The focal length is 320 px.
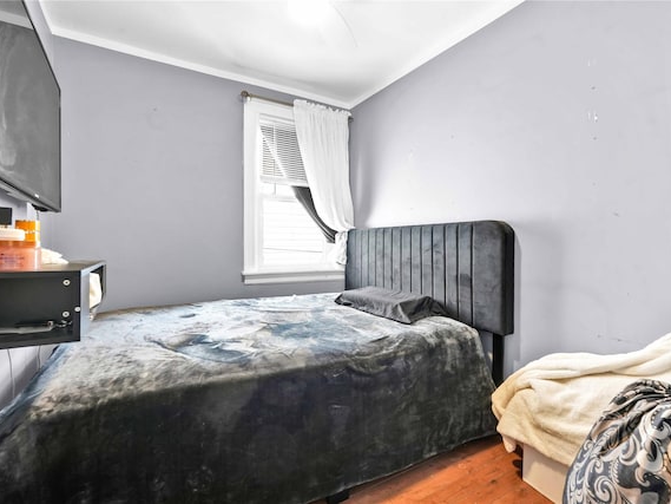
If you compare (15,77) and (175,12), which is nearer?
(15,77)

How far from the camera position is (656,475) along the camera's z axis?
822 millimetres

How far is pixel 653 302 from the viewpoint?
1.39m

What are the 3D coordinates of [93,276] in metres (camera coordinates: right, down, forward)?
(-0.95, 0.10, 1.26)

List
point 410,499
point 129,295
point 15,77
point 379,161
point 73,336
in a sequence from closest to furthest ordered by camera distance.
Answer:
point 73,336
point 15,77
point 410,499
point 129,295
point 379,161

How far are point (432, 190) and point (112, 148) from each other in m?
2.43

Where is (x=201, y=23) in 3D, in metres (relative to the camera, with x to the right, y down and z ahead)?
(-0.90, -1.54, 2.15)

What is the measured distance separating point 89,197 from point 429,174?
2544 mm

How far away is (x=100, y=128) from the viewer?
2358 millimetres

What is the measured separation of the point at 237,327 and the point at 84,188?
163 centimetres

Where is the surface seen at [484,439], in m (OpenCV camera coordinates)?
(0.85, 1.08, 1.84)

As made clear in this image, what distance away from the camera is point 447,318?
2.04m

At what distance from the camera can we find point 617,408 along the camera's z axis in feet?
3.38

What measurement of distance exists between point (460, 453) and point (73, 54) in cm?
359

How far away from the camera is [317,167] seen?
10.2 ft

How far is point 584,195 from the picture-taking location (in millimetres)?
1606

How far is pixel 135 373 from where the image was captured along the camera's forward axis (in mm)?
1161

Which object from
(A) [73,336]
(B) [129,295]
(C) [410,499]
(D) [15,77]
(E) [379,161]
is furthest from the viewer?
(E) [379,161]

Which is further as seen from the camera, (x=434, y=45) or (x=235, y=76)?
(x=235, y=76)

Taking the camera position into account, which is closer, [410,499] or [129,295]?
[410,499]

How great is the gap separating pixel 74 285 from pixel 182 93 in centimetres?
228

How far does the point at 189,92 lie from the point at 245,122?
1.60 feet

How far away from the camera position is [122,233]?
243 centimetres
